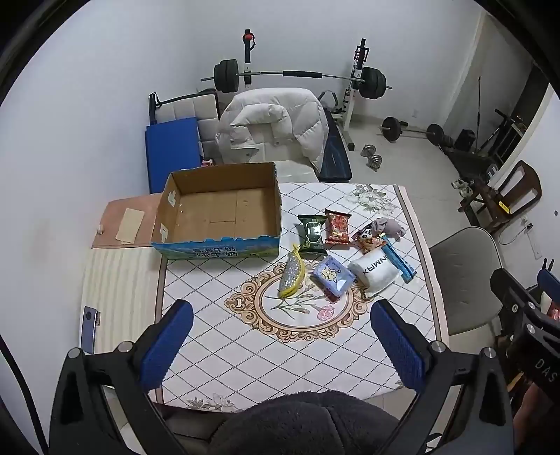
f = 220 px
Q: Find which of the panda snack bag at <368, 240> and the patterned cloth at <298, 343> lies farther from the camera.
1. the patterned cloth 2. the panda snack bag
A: 2
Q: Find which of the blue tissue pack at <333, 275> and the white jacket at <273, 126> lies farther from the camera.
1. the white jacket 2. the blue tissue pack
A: 1
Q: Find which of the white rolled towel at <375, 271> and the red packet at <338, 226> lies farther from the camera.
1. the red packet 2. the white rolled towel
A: 1
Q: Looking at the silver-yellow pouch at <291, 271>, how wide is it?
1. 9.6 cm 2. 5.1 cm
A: 2
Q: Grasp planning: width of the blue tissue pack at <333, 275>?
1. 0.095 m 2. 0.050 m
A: 1
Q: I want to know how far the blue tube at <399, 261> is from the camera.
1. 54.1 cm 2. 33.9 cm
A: 1
